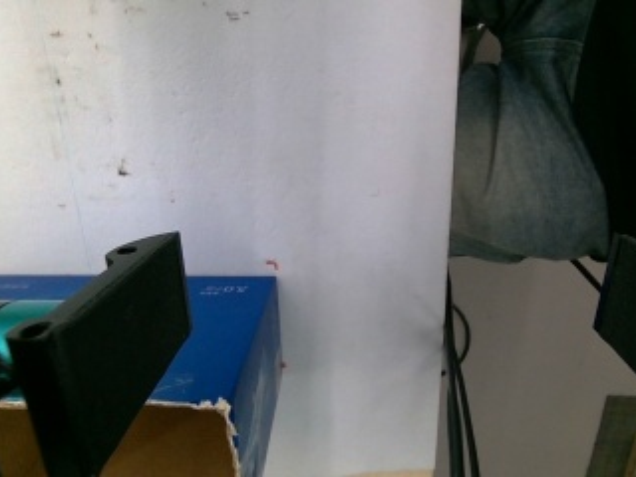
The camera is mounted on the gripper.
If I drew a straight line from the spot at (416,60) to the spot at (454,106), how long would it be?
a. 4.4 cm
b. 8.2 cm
a
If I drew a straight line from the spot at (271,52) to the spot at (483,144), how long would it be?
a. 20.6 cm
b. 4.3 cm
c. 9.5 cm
a
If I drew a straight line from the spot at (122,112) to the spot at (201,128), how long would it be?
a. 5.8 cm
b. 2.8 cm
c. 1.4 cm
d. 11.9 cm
a
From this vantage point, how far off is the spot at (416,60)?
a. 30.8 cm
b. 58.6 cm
a
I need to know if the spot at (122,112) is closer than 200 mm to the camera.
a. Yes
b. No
b
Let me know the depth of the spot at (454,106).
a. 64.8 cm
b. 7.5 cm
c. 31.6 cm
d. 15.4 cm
c
